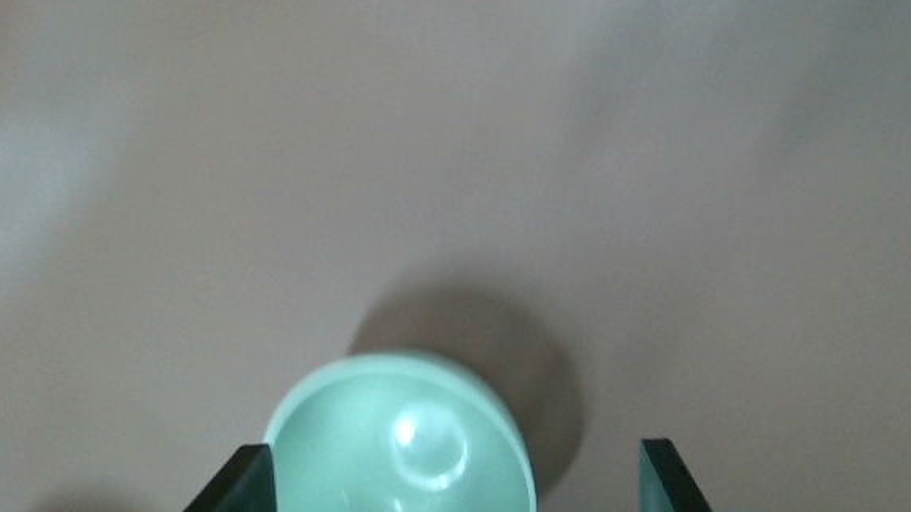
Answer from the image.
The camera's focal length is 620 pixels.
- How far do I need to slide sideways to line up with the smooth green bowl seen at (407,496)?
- left: 0.035 m
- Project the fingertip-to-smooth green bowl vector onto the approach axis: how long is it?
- roughly 0.136 m
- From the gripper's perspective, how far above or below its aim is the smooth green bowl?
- down: 0.094 m
